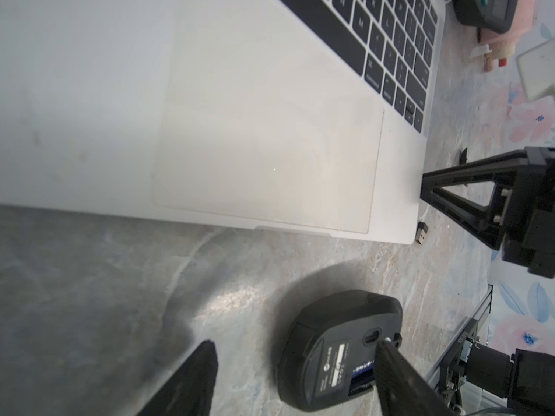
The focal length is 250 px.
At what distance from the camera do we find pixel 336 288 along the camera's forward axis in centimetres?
16.3

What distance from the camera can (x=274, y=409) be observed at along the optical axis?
0.446ft

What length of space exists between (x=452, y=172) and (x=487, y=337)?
633mm

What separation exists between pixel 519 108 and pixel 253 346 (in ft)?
2.570

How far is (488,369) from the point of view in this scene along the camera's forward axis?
14.22 inches

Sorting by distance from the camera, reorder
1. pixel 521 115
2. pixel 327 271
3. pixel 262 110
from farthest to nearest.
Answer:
pixel 521 115 > pixel 327 271 > pixel 262 110

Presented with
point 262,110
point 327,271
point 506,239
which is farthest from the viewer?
point 506,239

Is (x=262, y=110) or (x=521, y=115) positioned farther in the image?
(x=521, y=115)

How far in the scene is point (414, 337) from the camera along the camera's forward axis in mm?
267

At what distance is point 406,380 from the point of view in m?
0.066

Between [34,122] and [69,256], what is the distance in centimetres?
3.4

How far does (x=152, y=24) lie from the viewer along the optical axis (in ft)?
0.265

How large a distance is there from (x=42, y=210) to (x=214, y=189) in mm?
47

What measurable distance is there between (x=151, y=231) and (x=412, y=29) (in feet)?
0.749

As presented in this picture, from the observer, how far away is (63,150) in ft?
0.233

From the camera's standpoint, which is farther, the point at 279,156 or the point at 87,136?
the point at 279,156

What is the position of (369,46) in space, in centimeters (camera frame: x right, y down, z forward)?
(5.9, -9.6, 15.3)

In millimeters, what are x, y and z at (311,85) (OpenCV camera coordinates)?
(18, -59, 125)

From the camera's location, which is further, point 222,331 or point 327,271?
point 327,271

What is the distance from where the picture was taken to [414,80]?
0.650 feet

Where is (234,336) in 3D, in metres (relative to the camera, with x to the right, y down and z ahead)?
(-0.019, 0.055, 0.115)

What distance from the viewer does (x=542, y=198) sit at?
0.157 metres

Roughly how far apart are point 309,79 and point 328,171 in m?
0.046
